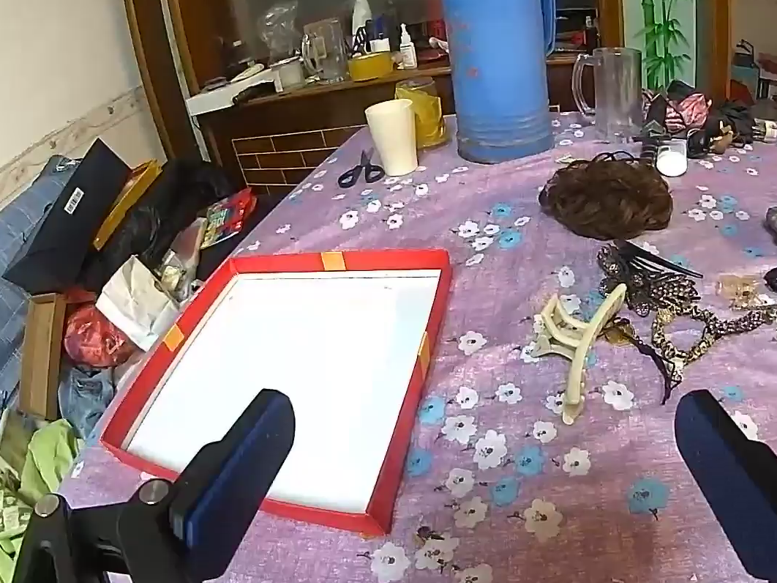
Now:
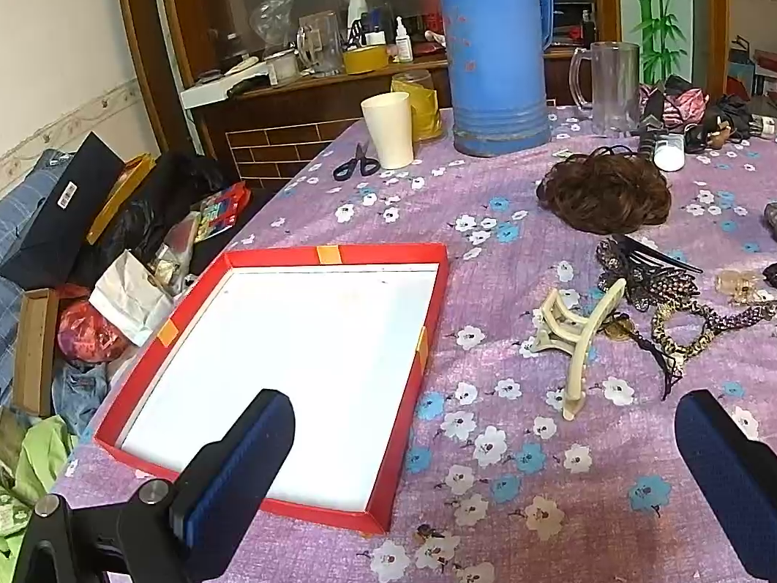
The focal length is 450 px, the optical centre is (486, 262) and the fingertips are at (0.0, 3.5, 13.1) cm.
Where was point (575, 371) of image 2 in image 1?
[574, 375]
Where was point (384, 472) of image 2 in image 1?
[385, 475]
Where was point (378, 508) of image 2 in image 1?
[379, 510]
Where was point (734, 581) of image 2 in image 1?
out of view
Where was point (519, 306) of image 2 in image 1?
[520, 311]
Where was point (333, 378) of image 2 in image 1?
[335, 381]
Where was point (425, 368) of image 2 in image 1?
[426, 372]
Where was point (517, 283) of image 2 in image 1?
[518, 289]
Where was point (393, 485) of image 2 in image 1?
[394, 487]
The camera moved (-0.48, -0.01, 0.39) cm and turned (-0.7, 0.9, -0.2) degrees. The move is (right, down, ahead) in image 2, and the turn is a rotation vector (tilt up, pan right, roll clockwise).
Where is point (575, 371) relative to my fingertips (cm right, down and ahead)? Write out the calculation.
Match in image 1: (574, 375)
Lens distortion: small
With the camera's turn undone = (574, 375) rotated by (0.7, -0.9, 0.2) degrees = (566, 369)
Shift in x = 566 - 575 = -9 px, too small to triangulate
Depth by eye: about 28.5 cm
Right of the camera: about 5.8 cm
Down from the camera: about 7.1 cm
From the fingertips = (right, down, depth) - fingertips = (5.8, 7.1, 28.5) - (0.0, 3.5, 13.1) = (5.8, 3.6, 15.4) cm
Between the fingers? no
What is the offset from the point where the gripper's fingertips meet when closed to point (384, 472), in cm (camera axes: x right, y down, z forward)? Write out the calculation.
Match in image 1: (385, 475)
Lens distortion: too large to triangulate
Depth by eye: about 23.1 cm
Right of the camera: about -5.8 cm
Down from the camera: about 11.9 cm
From the fingertips = (right, down, depth) - fingertips = (-5.8, 11.9, 23.1) - (0.0, 3.5, 13.1) = (-5.8, 8.4, 10.0) cm
Between the fingers? no
